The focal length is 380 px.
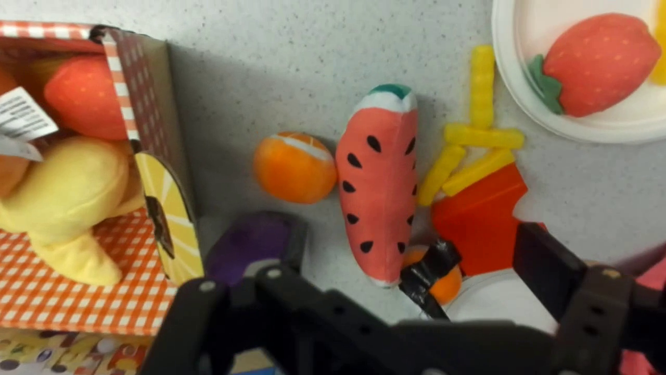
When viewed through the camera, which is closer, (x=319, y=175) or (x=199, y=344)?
(x=199, y=344)

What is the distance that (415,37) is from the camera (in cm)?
23.7

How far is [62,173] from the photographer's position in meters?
0.213

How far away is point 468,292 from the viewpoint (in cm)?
33.1

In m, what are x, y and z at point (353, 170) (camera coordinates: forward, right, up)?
(0.238, 0.012, 0.012)

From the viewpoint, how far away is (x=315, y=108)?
0.263m

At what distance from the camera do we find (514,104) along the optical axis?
0.833ft

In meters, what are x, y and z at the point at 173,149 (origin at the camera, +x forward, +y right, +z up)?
(0.238, -0.100, 0.024)

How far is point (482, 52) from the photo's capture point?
0.232 m

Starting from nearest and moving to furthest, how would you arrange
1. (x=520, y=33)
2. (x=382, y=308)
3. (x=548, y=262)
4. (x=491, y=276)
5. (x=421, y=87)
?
(x=548, y=262) < (x=520, y=33) < (x=421, y=87) < (x=491, y=276) < (x=382, y=308)

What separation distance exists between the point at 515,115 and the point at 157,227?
0.231 meters

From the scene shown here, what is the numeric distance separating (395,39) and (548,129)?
12.2 cm

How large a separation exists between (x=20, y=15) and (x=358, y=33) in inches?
8.53

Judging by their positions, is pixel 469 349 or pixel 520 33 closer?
pixel 469 349

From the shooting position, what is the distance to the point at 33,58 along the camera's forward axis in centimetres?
21.0

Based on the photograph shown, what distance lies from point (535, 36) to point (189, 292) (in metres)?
0.232

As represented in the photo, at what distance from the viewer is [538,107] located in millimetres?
239

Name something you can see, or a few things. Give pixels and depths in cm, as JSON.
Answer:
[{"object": "orange", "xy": [296, 167], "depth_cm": 23.8}, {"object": "seeded watermelon", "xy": [379, 183], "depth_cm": 23.5}, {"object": "strawberry", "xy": [603, 62], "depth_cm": 18.7}]
